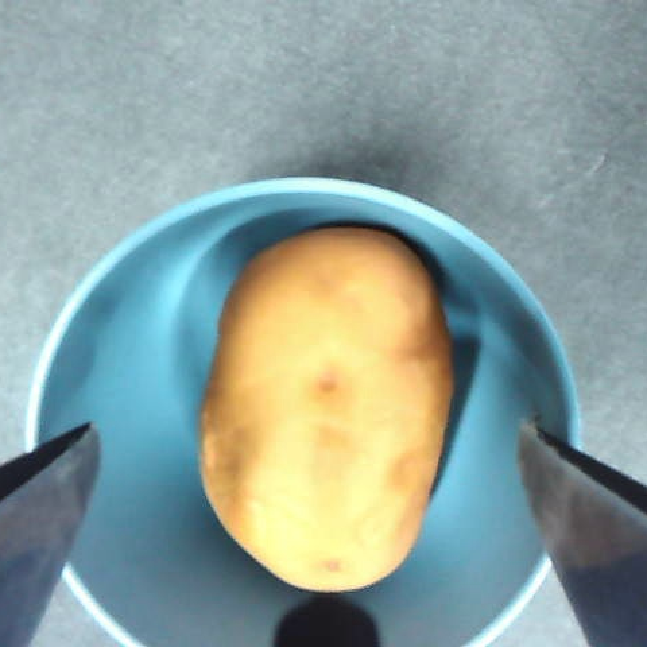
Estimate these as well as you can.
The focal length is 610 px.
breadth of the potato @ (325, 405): 5.6 cm.
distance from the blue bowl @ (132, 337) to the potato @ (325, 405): 5.7 cm.
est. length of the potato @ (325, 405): 8.7 cm.
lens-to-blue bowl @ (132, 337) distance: 15.4 cm.
